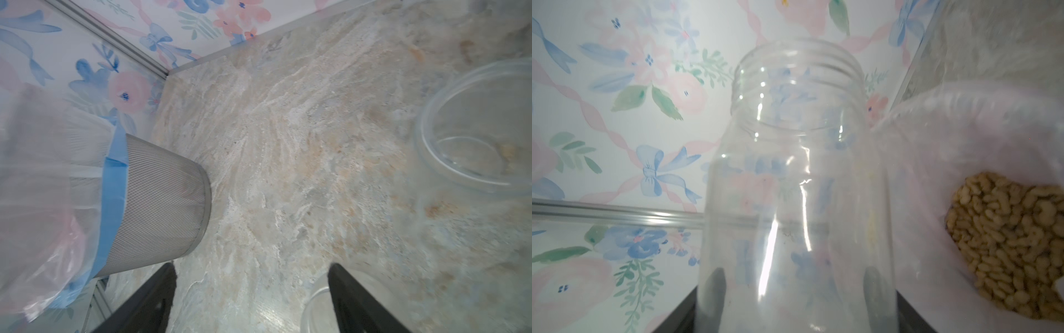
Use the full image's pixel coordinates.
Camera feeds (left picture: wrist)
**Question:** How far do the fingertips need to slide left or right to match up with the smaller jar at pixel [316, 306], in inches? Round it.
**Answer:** 3 inches right

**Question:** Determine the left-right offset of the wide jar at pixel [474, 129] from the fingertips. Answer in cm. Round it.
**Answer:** 23 centimeters right

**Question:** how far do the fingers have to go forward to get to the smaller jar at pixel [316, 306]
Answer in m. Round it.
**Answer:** 0.08 meters

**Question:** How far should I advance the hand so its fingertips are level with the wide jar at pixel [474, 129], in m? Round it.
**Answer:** 0.13 meters

